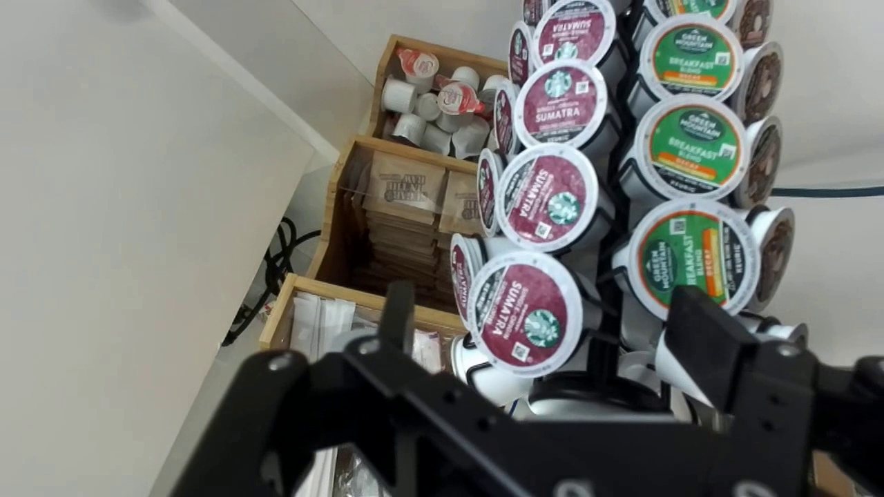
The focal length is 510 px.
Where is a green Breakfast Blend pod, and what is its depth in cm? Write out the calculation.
Location: (695, 251)
Endpoints: (627, 261), (758, 253)
Size in the image = √((758 - 627)² + (261 - 253)²) = 131 px
True size ≈ 4.9 cm
Depth = focal length × true size / size in the image = 510 × 4.9 / 131 = 19.1 cm
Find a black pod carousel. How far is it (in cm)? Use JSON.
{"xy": [604, 362], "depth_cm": 22.9}
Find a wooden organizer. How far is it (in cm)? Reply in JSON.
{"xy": [351, 148], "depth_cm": 42.3}
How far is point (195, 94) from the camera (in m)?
0.420
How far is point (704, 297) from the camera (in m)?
0.147
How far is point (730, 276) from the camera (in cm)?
19.5
